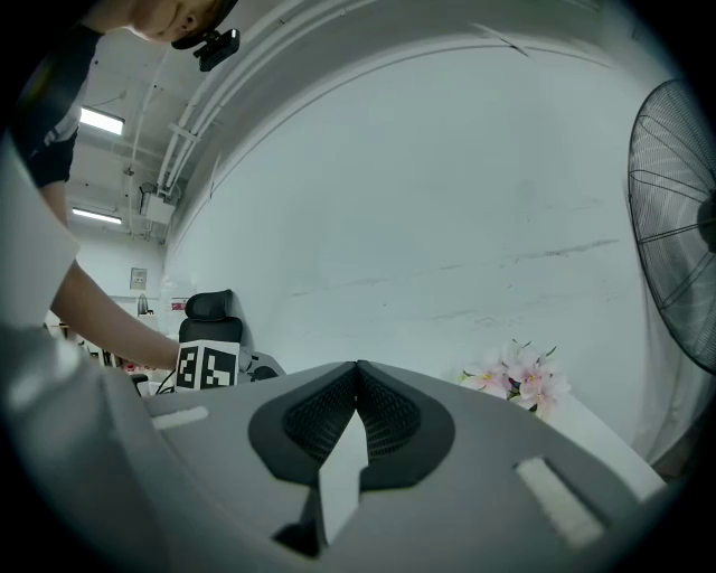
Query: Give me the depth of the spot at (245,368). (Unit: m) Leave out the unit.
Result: 0.225
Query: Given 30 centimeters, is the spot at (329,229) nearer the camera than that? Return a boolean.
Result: False
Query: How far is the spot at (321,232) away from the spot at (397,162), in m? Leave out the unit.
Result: 0.317
